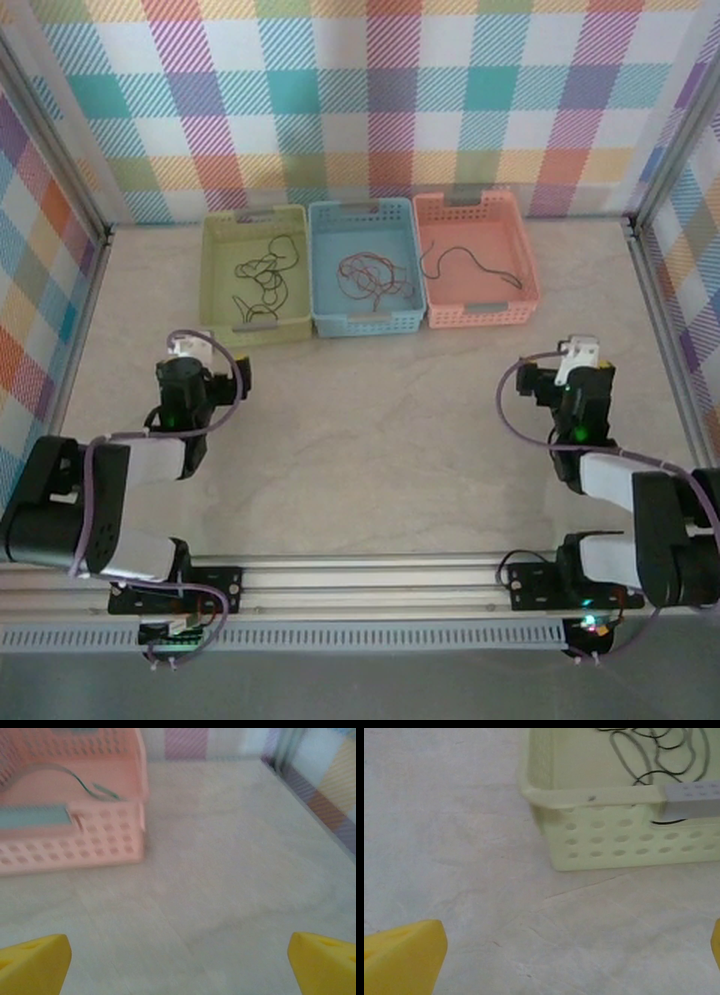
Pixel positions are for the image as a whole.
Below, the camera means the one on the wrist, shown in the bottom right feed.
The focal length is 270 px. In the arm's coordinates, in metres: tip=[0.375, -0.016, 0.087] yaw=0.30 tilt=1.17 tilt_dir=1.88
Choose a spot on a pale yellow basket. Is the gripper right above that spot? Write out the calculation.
Pale yellow basket: at (594, 798)
Going straight down, the gripper lands at: (578, 979)
Offset right in the image ≈ 0.007 m
Offset up in the image ≈ 0.052 m
Image right, in the arm's axes = (cos(yaw), sin(yaw)) = (cos(0.30), sin(0.30)) = (0.955, 0.296)
Image up, in the arm's axes = (-sin(yaw), cos(yaw)) = (-0.296, 0.955)
Move = offset right × image right + offset up × image up = 0.007 × (0.955, 0.296) + 0.052 × (-0.296, 0.955) = (-0.009, 0.052) m
Goal = tip + move = (0.375, -0.016) + (-0.009, 0.052) = (0.366, 0.036) m
Length of the move = √((-0.009)² + 0.052²) = 0.053 m
Lined up (within 0.02 m)? 0.053 ≥ 0.02, so no
